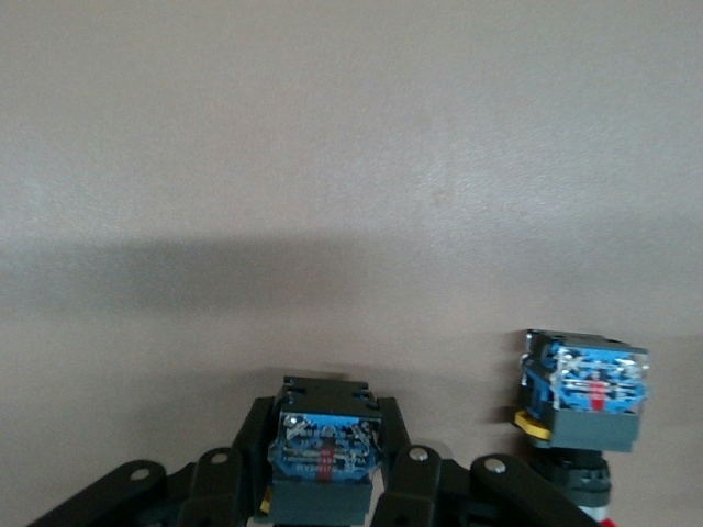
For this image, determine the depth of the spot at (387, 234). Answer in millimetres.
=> approximately 173 millimetres
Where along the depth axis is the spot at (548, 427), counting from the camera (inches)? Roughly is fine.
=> approximately 6 inches
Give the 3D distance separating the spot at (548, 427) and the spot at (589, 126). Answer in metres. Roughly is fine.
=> approximately 0.12 metres
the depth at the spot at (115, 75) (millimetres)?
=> approximately 164 millimetres
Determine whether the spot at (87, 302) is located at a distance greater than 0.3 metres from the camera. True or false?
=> false
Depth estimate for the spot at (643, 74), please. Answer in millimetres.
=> approximately 170 millimetres
